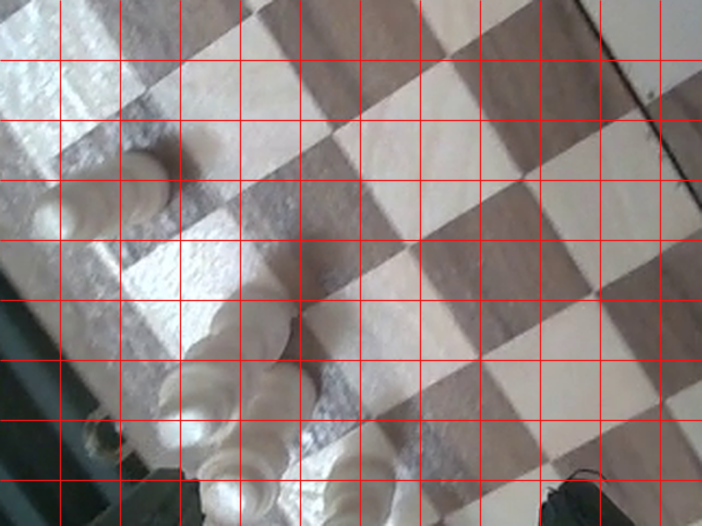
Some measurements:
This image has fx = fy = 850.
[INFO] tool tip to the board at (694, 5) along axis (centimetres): 11
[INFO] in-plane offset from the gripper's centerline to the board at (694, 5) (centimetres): right 6, then up 4
